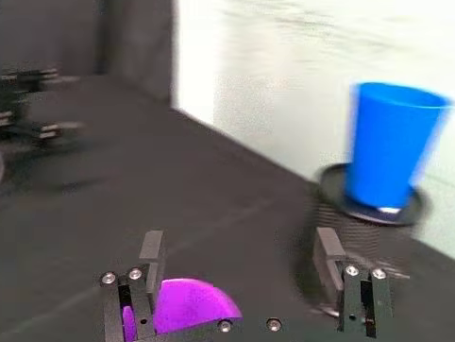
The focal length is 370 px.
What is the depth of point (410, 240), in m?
0.27
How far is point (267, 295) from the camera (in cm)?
31.0
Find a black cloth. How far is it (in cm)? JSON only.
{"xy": [4, 276], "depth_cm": 30.5}
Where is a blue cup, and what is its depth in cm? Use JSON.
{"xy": [398, 118], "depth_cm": 23.9}
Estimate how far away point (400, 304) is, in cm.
31.1
